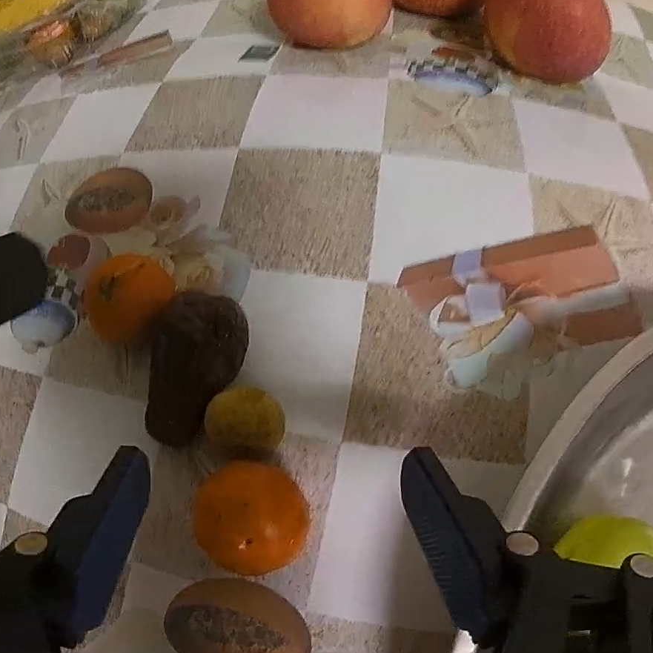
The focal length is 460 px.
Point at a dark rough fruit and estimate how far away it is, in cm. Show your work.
Position in the image: (201, 337)
Opposite edges: (175, 446), (212, 295)
Size in the image = √((212 − 175)² + (446 − 295)²) = 155 px
Physical size ≈ 5.2 cm
Depth = focal length × physical size ÷ size in the image = 460 × 5.2 ÷ 155 = 15.4 cm
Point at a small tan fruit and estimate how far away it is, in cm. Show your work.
Position in the image: (246, 417)
Opposite edges: (206, 412), (284, 421)
Size in the image = √((284 − 206)² + (421 − 412)²) = 79 px
Physical size ≈ 2.6 cm
Depth = focal length × physical size ÷ size in the image = 460 × 2.6 ÷ 79 = 15.1 cm
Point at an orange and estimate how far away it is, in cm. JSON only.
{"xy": [250, 518], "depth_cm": 12.1}
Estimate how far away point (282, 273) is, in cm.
17.9
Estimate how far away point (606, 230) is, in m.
0.150
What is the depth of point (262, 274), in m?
0.180
